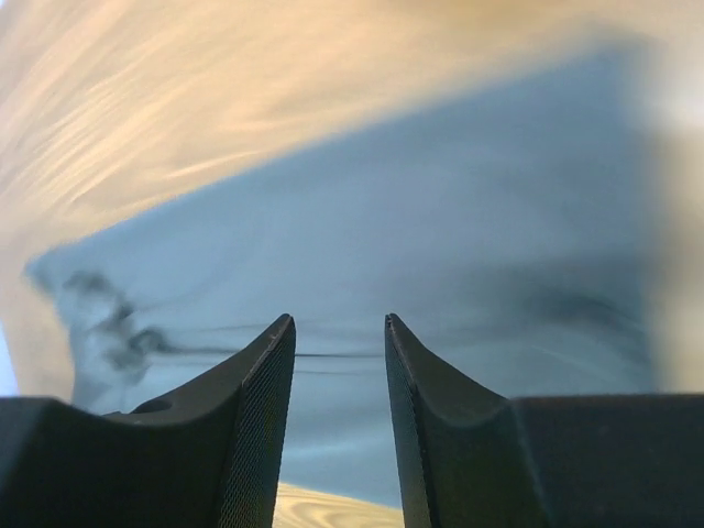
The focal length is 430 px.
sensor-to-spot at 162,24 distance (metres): 0.307
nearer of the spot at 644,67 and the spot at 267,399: spot at 267,399
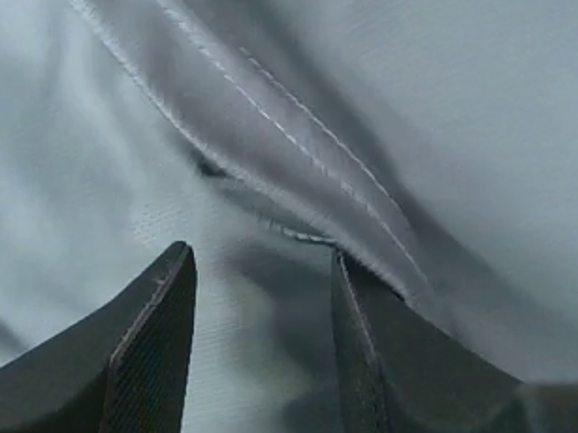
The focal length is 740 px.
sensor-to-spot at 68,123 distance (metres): 0.175
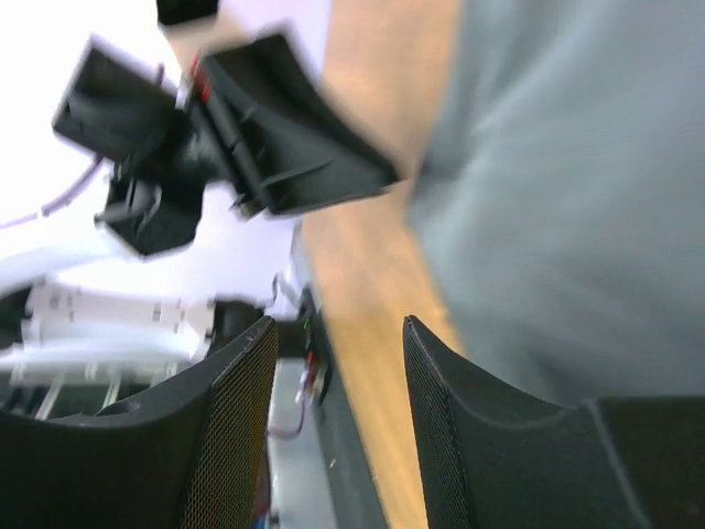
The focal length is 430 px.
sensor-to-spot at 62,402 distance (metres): 2.573
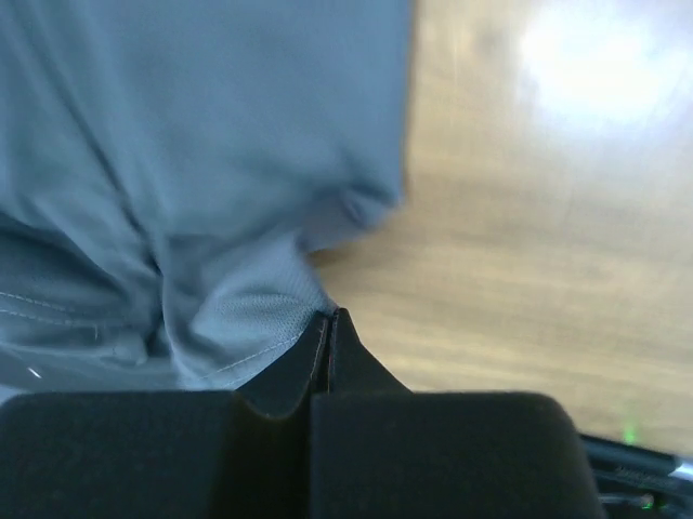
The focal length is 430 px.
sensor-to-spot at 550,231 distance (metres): 0.156
